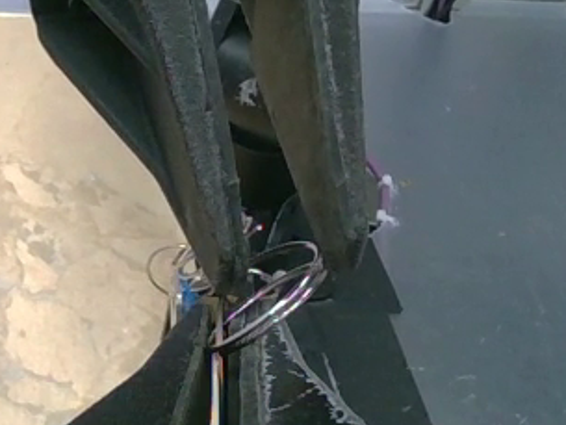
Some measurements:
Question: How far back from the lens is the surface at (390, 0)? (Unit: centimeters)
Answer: 82.0 cm.

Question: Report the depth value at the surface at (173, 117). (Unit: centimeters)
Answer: 12.7 cm.

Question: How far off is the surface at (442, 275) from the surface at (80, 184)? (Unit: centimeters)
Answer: 25.6 cm.

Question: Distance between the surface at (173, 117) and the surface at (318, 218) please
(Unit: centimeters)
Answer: 2.9 cm.

